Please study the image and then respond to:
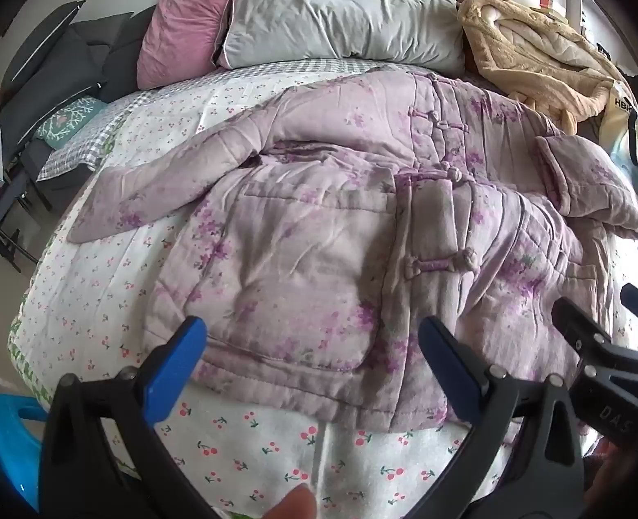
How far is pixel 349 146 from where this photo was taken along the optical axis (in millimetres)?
314

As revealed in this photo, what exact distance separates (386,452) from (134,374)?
0.19m

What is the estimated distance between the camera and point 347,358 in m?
0.18

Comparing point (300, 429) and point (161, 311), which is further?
point (161, 311)

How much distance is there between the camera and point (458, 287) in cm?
17.8

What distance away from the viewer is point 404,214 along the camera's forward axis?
216 mm

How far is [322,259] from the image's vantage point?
21.4cm

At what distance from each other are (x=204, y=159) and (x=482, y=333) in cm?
36.5

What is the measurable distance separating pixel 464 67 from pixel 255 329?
3.139 feet

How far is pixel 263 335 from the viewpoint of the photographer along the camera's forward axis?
0.18 meters

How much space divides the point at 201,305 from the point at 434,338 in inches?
7.27

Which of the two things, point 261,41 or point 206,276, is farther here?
point 261,41

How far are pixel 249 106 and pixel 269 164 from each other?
21.6cm

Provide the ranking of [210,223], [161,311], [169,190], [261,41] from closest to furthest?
[161,311] → [210,223] → [169,190] → [261,41]

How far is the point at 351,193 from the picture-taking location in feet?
0.77

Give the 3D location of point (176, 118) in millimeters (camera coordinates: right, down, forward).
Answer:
(-316, -310, 428)

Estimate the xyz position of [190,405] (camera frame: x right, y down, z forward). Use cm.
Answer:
(-11.4, 13.3, 17.7)

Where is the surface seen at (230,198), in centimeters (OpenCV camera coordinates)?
(-9.9, -6.7, 26.4)

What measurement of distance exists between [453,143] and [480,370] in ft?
1.25

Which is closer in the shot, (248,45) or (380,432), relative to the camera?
(380,432)

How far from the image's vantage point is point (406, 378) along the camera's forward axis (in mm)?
165

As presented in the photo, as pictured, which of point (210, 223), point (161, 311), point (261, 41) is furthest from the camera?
point (261, 41)

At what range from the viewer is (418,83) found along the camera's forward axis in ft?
1.05
